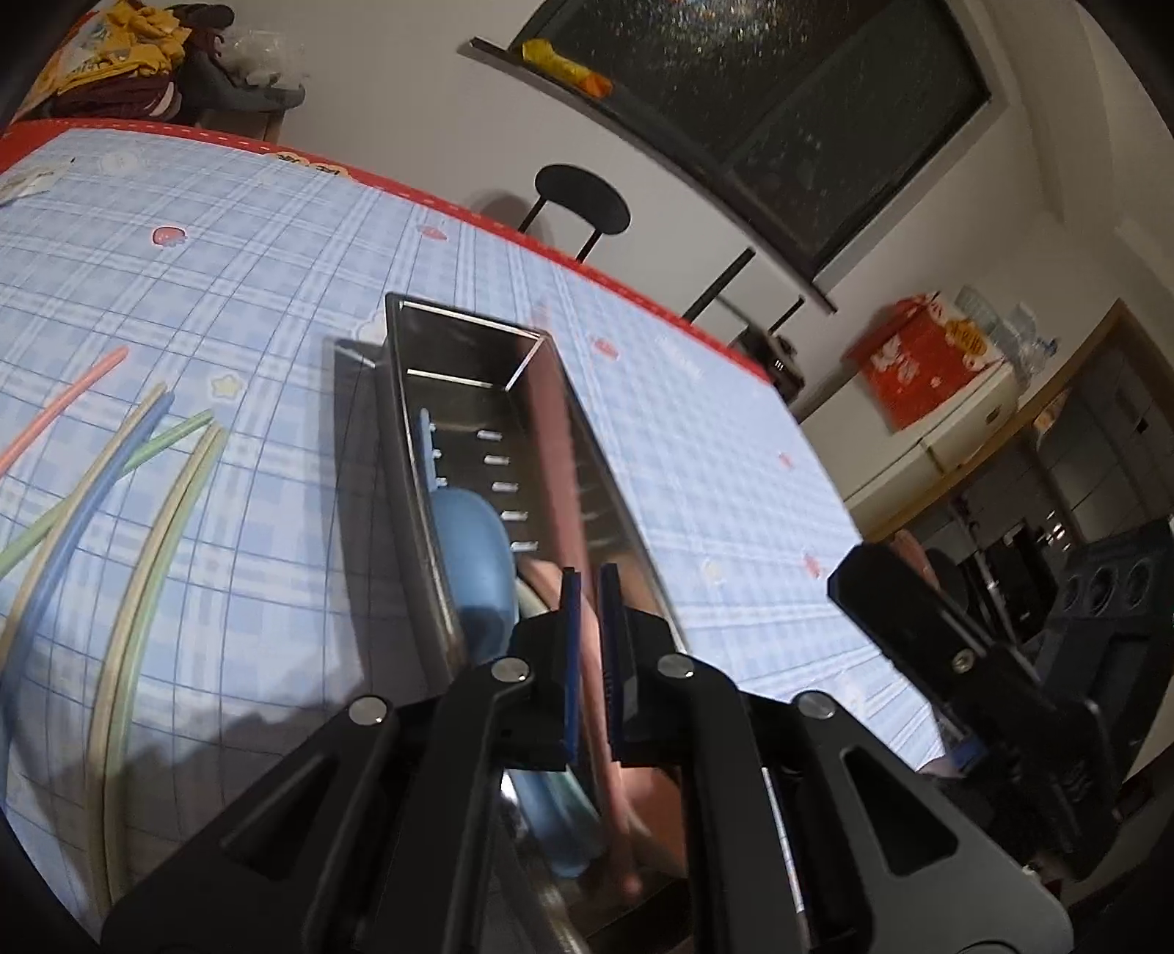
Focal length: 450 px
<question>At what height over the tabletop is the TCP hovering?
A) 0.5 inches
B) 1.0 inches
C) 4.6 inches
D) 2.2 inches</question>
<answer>D</answer>
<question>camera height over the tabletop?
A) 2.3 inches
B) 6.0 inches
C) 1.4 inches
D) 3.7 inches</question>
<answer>B</answer>
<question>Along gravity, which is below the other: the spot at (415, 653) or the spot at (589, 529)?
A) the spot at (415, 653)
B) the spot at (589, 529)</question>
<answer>A</answer>
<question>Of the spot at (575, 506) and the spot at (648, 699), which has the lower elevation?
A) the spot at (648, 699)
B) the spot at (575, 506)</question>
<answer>B</answer>
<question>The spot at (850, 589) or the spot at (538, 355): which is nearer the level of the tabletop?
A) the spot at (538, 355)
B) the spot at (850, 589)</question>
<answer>A</answer>
